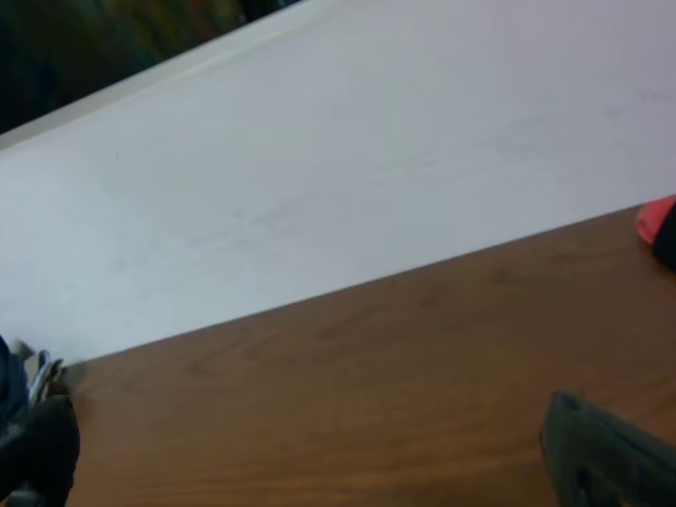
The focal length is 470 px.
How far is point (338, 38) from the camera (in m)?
0.549
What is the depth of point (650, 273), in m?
0.490
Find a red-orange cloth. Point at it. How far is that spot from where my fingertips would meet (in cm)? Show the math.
Where the fingertips would meet: pixel (305, 433), depth ≈ 9.5 cm
Red-orange cloth: pixel (651, 216), depth ≈ 51.1 cm
Forward = object depth − fingertip depth = 51.1 − 9.5 = 41.6 cm
Right of the fingertips ≈ 37.8 cm
Down from the fingertips ≈ -8.3 cm
Straight-line distance = √(forward² + right² + down²) = √(41.6² + 37.8² + (-8.3)²) = 56.8 cm
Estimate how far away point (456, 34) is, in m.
0.535
